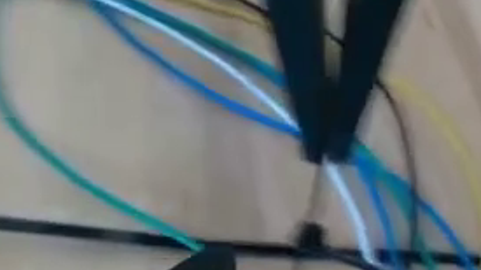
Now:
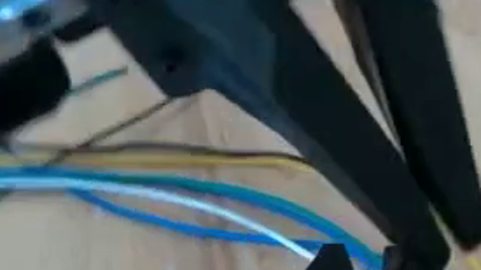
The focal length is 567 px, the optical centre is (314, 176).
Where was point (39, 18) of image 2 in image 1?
out of view
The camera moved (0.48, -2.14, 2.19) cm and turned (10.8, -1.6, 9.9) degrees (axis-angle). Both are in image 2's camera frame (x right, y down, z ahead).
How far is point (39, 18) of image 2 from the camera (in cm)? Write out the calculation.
Match in image 1: out of view, so can't triangulate
Depth by eye ≈ 11.4 cm
